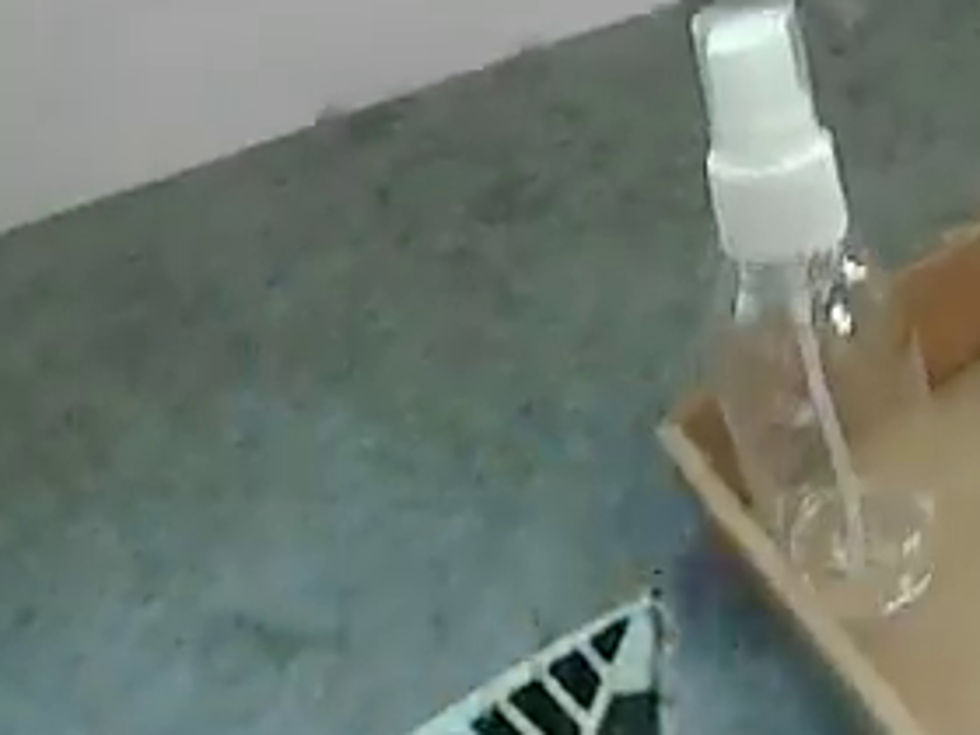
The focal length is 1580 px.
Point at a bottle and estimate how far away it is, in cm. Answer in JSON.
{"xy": [813, 351], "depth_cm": 29.1}
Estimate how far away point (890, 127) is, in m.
0.45
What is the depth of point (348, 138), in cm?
49.4
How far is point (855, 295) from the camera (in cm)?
28.8
